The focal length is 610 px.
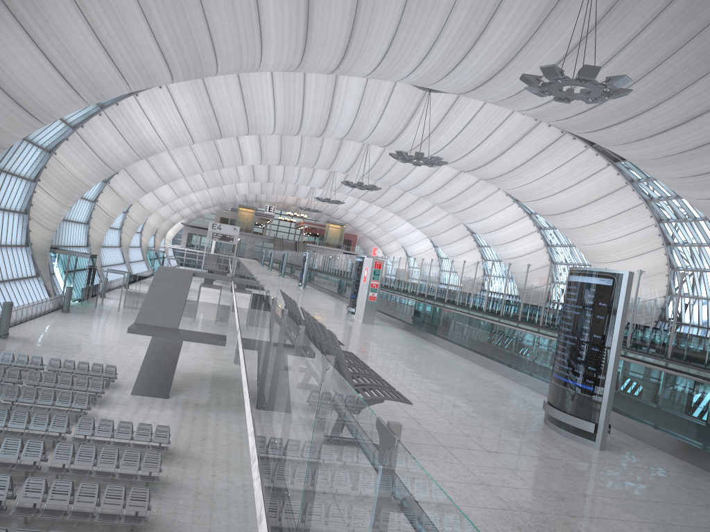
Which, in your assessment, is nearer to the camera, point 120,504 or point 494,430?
point 494,430

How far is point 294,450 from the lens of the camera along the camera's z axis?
2845mm

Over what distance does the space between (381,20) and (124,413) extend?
18857mm

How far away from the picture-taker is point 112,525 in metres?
13.4

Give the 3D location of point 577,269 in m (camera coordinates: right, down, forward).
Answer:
(2.54, 0.04, 7.00)

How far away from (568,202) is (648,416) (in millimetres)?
45290

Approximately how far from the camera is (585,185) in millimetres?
47629

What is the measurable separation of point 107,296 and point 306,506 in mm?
60047

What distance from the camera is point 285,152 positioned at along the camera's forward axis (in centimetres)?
6266

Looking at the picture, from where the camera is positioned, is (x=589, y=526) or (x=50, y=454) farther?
(x=50, y=454)

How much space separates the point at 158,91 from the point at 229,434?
26.5m

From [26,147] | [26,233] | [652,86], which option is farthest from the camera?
[26,233]

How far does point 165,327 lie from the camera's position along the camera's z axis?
2432 centimetres

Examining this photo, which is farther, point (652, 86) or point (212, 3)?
point (652, 86)

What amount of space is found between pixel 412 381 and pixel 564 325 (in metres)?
2.45

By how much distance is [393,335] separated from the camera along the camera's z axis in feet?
48.8

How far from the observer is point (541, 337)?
32.7ft

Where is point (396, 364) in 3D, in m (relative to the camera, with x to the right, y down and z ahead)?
(0.69, 1.62, 10.15)

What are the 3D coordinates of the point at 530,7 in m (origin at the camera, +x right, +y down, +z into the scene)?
(7.26, -10.74, 25.49)

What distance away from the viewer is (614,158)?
147 ft

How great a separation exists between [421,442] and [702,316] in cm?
550

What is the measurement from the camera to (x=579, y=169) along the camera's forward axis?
46.5m

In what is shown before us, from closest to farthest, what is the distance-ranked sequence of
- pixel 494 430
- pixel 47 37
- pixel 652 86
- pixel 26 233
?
pixel 494 430 < pixel 47 37 < pixel 652 86 < pixel 26 233
